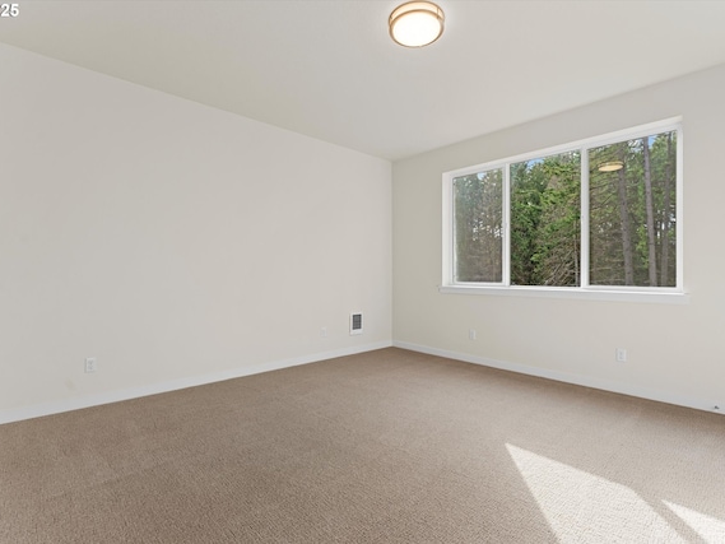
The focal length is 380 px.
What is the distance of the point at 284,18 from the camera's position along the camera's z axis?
239 cm

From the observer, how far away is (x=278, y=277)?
427 centimetres

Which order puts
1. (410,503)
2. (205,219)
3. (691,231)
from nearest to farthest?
(410,503), (691,231), (205,219)

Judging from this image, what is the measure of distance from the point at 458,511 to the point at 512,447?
79 cm

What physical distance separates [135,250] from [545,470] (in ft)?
11.3

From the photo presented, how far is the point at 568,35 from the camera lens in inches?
98.4

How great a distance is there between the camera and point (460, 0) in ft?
7.23

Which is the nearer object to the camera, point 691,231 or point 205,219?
point 691,231

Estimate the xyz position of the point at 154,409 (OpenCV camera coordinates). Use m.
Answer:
(-1.62, 1.08, 3.00)

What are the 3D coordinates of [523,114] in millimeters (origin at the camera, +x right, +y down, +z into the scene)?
(1597, -1570, 3753)

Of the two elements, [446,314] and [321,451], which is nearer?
[321,451]

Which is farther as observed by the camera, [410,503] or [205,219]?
[205,219]

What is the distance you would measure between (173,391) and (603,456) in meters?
3.34

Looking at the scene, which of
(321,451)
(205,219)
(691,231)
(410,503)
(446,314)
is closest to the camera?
(410,503)

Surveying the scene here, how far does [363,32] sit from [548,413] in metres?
3.03

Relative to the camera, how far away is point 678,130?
314 cm

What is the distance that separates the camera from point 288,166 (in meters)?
4.36

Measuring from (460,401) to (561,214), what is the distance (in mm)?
2224

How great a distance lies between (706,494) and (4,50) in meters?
5.06

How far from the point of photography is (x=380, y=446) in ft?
7.70

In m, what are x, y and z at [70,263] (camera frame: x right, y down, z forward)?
(-2.27, -0.07, 3.00)

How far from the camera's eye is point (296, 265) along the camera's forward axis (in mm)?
4430

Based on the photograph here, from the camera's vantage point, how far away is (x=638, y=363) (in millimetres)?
3233
